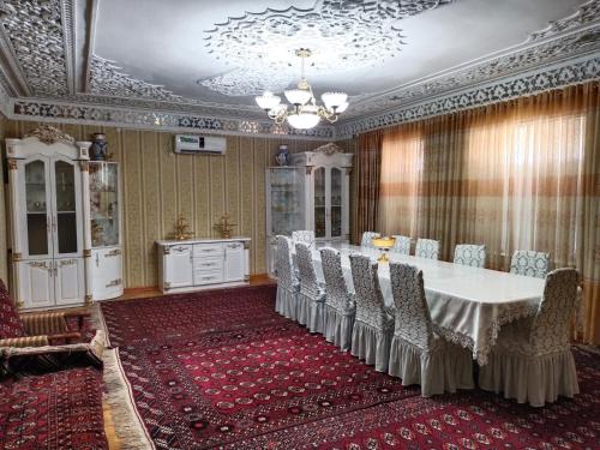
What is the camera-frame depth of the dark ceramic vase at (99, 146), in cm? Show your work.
Edge pixels: (98, 132), (98, 161)
Physical size across the line of sight ~ 38.1 cm
Size in the image = 161 - 132 = 29 px
Focal length ~ 430 px
Depth = focal length * physical size / size in the image = 430 * 38.1 / 29 = 564.9 cm
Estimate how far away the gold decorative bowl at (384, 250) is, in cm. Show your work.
Edge pixels: (383, 236), (383, 262)
Physical size across the line of sight ~ 25.2 cm
Size in the image = 262 - 236 = 26 px
Depth = focal length * physical size / size in the image = 430 * 25.2 / 26 = 416.8 cm
